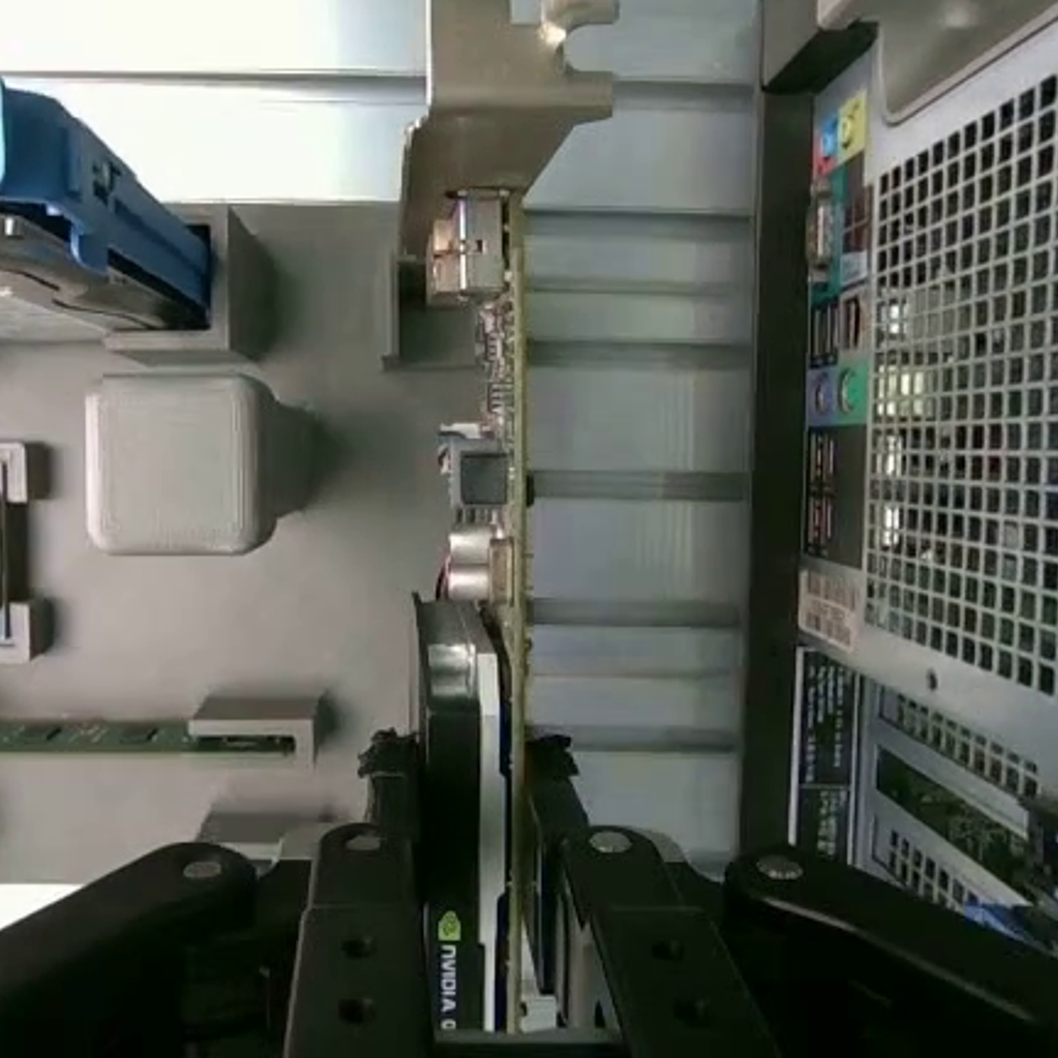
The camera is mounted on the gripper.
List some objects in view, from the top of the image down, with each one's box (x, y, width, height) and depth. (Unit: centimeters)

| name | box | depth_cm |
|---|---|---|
| gray plastic block | [103, 203, 171, 162] | 26.6 |
| gray plastic block | [372, 262, 108, 108] | 28.2 |
| gray plastic block | [86, 375, 225, 181] | 15.4 |
| gray plastic block | [189, 696, 137, 71] | 27.6 |
| gray plastic block | [196, 811, 140, 54] | 28.3 |

